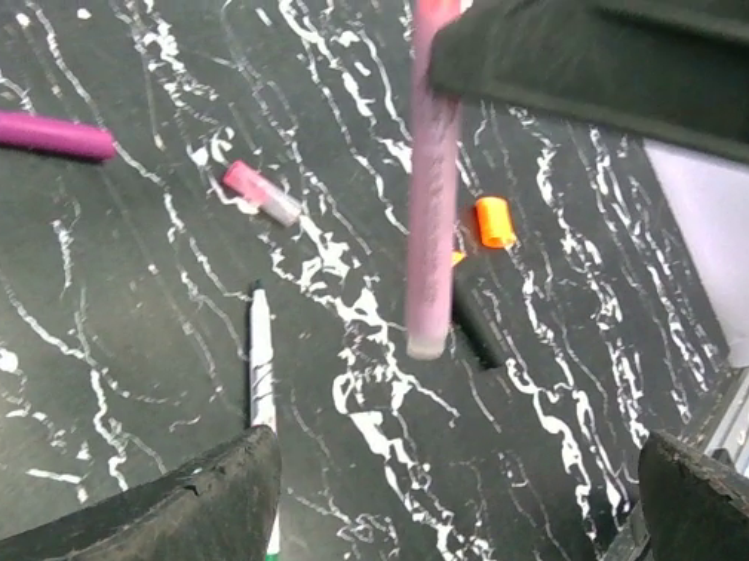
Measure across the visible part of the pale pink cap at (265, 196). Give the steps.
Real span ≈ 4.0 cm
Endpoints: (227, 169), (297, 220)
Apparent span = √((297 − 227)² + (220 − 169)²) = 87 px
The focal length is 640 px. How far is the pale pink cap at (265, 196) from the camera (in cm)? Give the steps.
Distance = focal length × real span / apparent span = 640 × 4.0 / 87 = 29.4 cm
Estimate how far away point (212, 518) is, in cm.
10.9
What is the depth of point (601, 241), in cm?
58.9
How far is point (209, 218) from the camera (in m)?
0.30
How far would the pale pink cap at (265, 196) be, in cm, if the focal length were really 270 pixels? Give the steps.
Distance = focal length × real span / apparent span = 270 × 4.0 / 87 = 12.4 cm
